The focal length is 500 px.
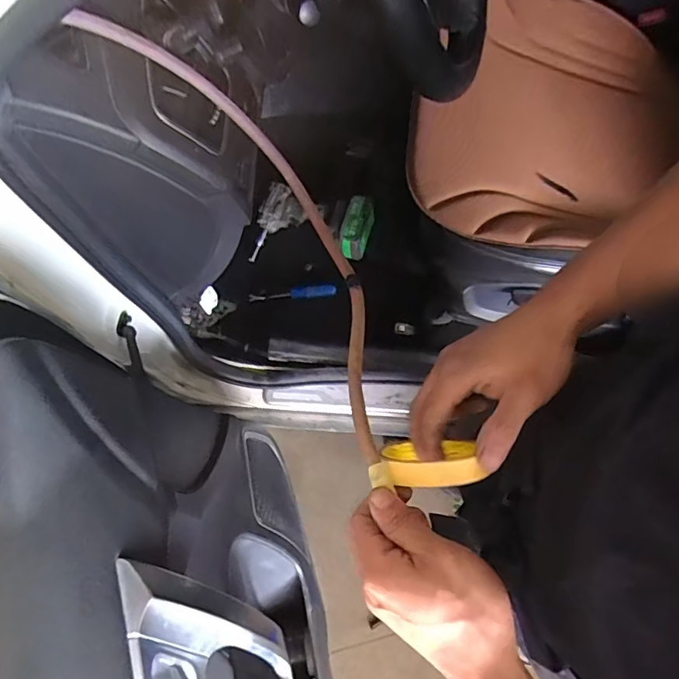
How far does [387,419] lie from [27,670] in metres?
0.83

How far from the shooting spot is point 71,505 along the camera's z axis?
13.44 inches

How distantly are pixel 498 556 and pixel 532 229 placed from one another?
578 mm

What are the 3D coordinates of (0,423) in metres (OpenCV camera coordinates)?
(-0.222, 0.057, 0.323)

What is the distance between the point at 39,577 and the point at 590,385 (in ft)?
1.31

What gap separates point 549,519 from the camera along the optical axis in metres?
0.32

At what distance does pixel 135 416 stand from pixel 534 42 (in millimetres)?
887

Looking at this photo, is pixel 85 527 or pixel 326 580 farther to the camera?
pixel 326 580

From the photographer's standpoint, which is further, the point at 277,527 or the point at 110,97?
the point at 277,527

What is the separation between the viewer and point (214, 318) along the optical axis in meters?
0.99

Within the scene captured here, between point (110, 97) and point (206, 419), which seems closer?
point (110, 97)

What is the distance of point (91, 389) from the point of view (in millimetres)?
409

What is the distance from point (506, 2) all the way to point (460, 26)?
33.8 cm

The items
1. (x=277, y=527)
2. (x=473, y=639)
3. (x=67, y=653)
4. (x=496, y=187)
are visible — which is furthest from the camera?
(x=496, y=187)

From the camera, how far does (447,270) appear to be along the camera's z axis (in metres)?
0.88

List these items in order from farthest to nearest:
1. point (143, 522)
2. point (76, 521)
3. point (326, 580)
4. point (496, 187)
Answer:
1. point (326, 580)
2. point (496, 187)
3. point (143, 522)
4. point (76, 521)

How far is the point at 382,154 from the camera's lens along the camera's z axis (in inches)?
46.92

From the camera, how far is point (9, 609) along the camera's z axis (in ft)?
0.97

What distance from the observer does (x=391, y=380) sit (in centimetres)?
102.8

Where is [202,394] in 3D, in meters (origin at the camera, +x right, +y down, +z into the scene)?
(-0.275, 0.116, 0.999)

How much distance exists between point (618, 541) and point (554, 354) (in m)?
0.14

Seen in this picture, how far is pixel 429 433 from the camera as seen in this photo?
1.241 ft

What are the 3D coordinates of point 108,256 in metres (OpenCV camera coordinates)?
(-0.269, -0.092, 0.598)
